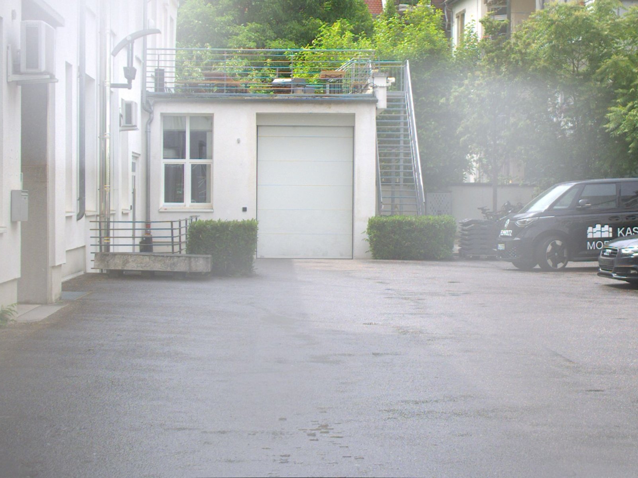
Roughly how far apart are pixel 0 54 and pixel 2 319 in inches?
103

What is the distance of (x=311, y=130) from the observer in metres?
34.4

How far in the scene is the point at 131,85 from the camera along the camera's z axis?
2779cm

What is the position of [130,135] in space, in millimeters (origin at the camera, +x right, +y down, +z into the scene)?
(-3826, -2092, 27759)

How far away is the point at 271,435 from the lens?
7956 millimetres

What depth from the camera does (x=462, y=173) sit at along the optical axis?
44.5 m

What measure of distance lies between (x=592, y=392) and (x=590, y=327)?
4.75 metres

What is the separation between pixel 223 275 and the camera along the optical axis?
889 inches

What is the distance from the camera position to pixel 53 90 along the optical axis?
55.0 feet

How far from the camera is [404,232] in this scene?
31.9 m

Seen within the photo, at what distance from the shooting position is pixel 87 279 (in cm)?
2088

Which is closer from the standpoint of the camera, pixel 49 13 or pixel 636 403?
pixel 636 403

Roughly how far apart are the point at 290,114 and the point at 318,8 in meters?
31.4

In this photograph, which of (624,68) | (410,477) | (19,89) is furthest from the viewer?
(624,68)

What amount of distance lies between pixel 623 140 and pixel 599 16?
366 centimetres

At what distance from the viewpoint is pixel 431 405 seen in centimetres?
923

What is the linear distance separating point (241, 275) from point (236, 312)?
20.7ft

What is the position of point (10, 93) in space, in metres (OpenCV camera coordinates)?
(-3.08, -1.45, 13.62)

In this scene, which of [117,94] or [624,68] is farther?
[624,68]

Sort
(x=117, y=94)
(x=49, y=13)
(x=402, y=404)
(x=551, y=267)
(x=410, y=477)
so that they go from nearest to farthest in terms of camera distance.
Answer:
(x=410, y=477) < (x=402, y=404) < (x=49, y=13) < (x=117, y=94) < (x=551, y=267)

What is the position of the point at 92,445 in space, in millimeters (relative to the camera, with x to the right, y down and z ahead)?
(-1250, 1131, 7518)

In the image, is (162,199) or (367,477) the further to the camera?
(162,199)

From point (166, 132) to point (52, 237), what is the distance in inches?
673
